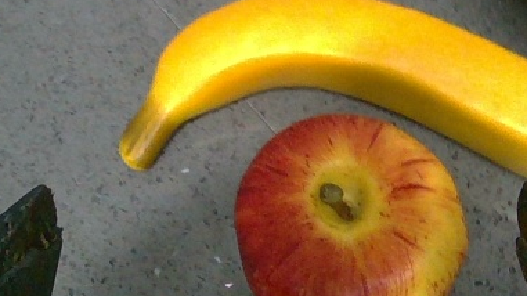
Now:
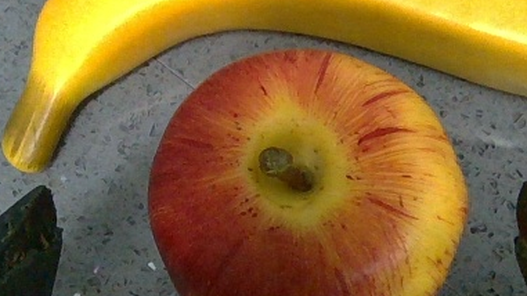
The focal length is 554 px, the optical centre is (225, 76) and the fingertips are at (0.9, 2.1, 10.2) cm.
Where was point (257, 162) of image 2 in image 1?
[318, 191]
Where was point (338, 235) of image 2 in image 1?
[367, 252]
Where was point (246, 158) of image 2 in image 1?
[310, 187]
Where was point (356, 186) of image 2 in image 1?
[385, 221]
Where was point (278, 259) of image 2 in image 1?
[322, 260]
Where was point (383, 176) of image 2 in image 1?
[406, 218]
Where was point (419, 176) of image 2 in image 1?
[431, 222]
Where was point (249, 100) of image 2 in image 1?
[319, 146]
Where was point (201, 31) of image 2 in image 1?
[284, 84]
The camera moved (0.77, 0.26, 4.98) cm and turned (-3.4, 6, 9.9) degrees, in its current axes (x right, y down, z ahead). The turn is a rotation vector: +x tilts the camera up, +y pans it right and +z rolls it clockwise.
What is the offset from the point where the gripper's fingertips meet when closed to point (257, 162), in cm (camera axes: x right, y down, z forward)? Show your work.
Same point in image 1: (318, 191)
Lens distortion: small
With the camera's turn undone = (318, 191) rotated by (3.4, -6, -9.9) degrees = (274, 144)
Shift in y = 144 − 162 = -18 px
Pixels from centre = 144 − 76 = 68 px
Depth = (focal length × move down − pixels from centre × move ahead) / shift = (554 × 0.26 − 68 × 4.98) / (-18) = (144.04 − 338.64) / (-18) = -194.6 / (-18) = 10.8 cm
Right of the camera = (x − centre x) × depth / focal length = (257 − 225) × 10.8 / 554 = 0.6 cm
Down from the camera = (y − centre y) × depth / focal length = (162 − 76) × 10.8 / 554 = 1.7 cm
From the fingertips = (right, down, depth) − fingertips = (0.6, 1.7, 10.8) − (0.9, 2.1, 10.2) = (-0.3, -0.4, 0.6) cm
Between the fingers? maybe
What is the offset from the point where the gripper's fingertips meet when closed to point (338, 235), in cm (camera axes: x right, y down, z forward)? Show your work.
Same point in image 1: (367, 252)
Lens distortion: small
With the camera's turn undone = (367, 252) rotated by (3.4, -6, -9.9) degrees = (329, 192)
Shift in y = 192 − 235 = -43 px
Pixels from centre = 192 − 76 = 116 px
Depth = (focal length × move down − pixels from centre × move ahead) / shift = (554 × 0.26 − 116 × 4.98) / (-43) = (144.04 − 577.68) / (-43) = -433.64 / (-43) = 10.1 cm
Right of the camera = (x − centre x) × depth / focal length = (338 − 225) × 10.1 / 554 = 2.1 cm
Down from the camera = (y − centre y) × depth / focal length = (235 − 76) × 10.1 / 554 = 2.9 cm
From the fingertips = (right, down, depth) − fingertips = (2.1, 2.9, 10.1) − (0.9, 2.1, 10.2) = (1.2, 0.8, -0.1) cm
Between the fingers? yes
